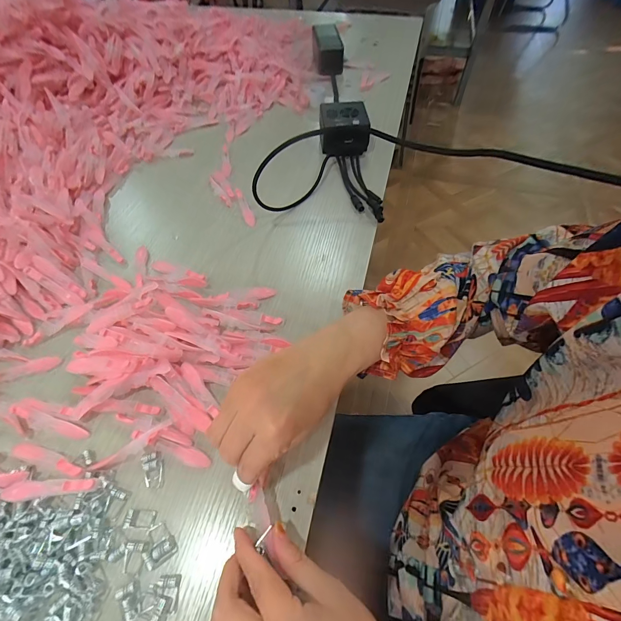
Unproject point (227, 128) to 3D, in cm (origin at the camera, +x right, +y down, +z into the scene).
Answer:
(-15.0, -33.0, 60.9)

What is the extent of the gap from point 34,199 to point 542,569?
62.9 cm

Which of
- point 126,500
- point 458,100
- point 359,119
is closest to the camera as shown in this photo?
point 126,500

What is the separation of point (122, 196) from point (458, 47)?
7.480 ft

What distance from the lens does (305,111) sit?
65.2 cm

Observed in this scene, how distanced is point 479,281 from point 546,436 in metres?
0.146

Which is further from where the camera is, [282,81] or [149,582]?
[282,81]

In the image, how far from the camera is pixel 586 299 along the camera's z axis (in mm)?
235

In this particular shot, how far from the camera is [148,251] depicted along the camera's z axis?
17.73 inches

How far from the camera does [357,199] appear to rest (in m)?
0.485

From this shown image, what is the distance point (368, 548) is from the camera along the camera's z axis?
1.447 feet

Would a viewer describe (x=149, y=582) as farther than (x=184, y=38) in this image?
No

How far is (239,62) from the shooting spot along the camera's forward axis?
2.295ft

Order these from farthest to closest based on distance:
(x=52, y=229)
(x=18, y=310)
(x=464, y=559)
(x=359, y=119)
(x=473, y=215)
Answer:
(x=473, y=215)
(x=359, y=119)
(x=52, y=229)
(x=18, y=310)
(x=464, y=559)

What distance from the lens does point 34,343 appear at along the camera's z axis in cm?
37.1

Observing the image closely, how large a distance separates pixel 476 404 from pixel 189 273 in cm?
45.1

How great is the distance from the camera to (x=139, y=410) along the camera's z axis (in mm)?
321

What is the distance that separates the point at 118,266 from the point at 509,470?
18.09 inches

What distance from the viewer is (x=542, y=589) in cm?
18.9

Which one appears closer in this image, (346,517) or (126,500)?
(126,500)

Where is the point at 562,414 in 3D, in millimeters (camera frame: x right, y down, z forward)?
(165, 68, 221)

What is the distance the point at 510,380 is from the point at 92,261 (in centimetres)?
59.4

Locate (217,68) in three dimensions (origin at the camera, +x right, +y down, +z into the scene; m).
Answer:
(-0.195, -0.505, 0.703)
